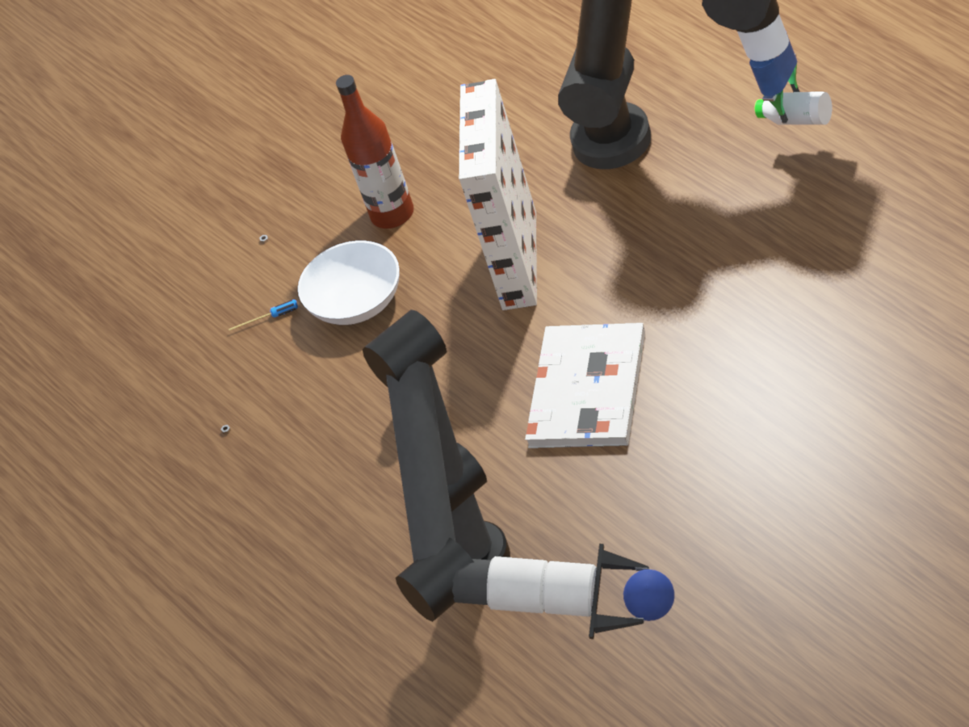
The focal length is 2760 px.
<question>From this vantage point, how far off is the box located at [497, 194] in metres? No need to be exact.</question>
<answer>4.2</answer>
<question>checking depth order, the screwdriver located at [276, 311] or the ball located at [648, 594] nearer the camera?</question>
<answer>ball</answer>
<question>What's the distance between the bottle located at [373, 160] and the box located at [497, 194] in metres? No need to be exact.</question>
<answer>0.3</answer>
<question>Please report the distance between the lens and the bottle located at [373, 160]. I need it in metres. No need to be exact.</question>
<answer>4.5</answer>
<question>the point at [700, 398] further than 2 metres from cam</question>
<answer>yes</answer>
